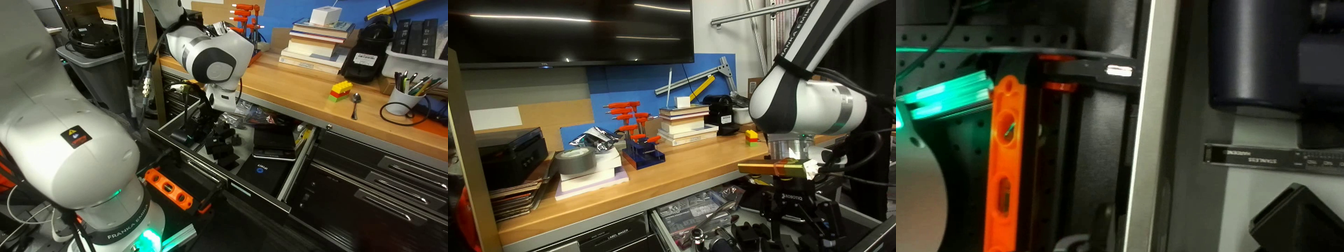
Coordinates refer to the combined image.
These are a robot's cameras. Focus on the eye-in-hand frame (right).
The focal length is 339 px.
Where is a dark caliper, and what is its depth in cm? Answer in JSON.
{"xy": [1321, 162], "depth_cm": 23.5}
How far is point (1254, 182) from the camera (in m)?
0.252
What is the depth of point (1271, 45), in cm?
19.6
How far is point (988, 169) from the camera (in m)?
0.277
